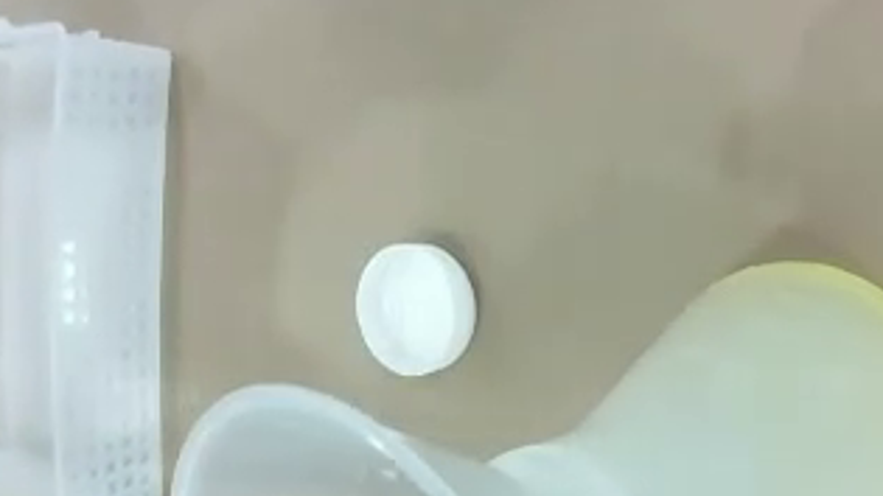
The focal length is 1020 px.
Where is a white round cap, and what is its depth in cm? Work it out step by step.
Position in the image: (416, 292)
Opposite edges: (416, 245), (416, 374)
Apparent size = 374 - 245 = 129 px
Actual size ≈ 5.3 cm
Distance = focal length × actual size / apparent size = 1020 × 5.3 / 129 = 41.9 cm
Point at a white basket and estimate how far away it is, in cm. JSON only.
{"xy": [79, 298], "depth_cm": 46.4}
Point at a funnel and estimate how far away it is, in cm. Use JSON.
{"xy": [763, 455], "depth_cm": 23.7}
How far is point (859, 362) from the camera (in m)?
0.280
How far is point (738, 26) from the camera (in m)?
0.330
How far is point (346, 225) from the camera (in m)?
0.435
